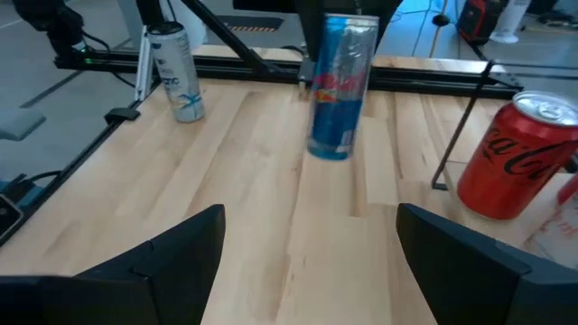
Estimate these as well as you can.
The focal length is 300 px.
Is the blue-tab can at (349, 31) to your left, gripper-wise? (yes/no) No
The red cola can at (528, 144): how far in front of the fingers, along the direction the hand points? In centimeters, please. 14.0cm
Estimate the sideways and vertical offset of the white canned beverage at (167, 32) from the gripper's line of sight. In centimeters, please. Left: 18.7cm, up: 8.5cm
